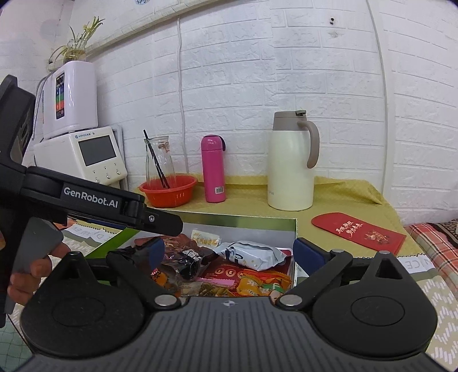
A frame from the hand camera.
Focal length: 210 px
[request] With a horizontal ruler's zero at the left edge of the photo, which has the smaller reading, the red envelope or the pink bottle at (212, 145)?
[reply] the pink bottle
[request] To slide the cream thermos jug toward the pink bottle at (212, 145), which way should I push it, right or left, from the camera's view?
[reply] left
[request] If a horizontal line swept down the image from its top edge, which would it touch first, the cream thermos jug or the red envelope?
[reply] the cream thermos jug
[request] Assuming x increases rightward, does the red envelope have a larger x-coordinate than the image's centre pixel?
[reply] yes
